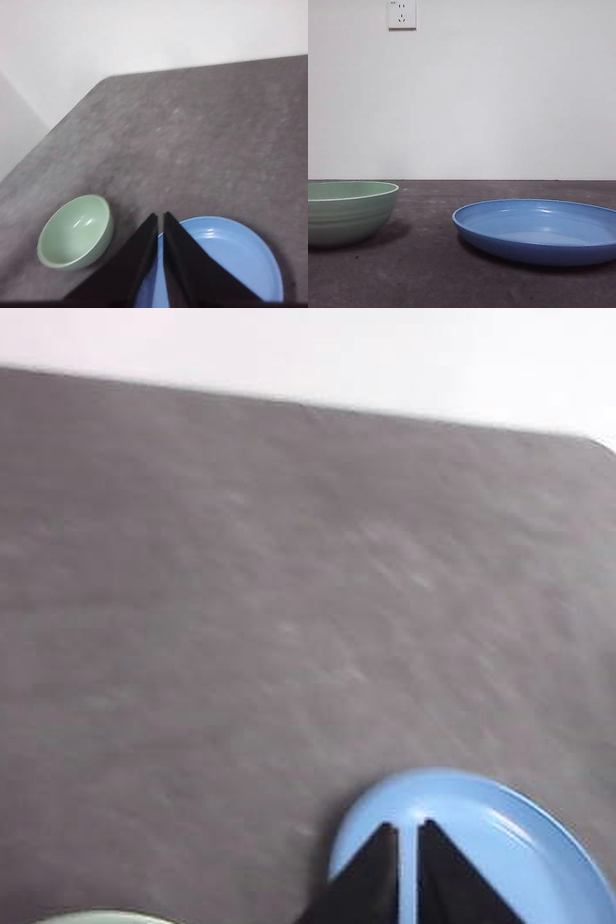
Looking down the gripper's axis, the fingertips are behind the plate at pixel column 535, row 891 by 12.9 inches.
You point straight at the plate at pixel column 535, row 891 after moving 3.2 inches to the right and 10.1 inches down.
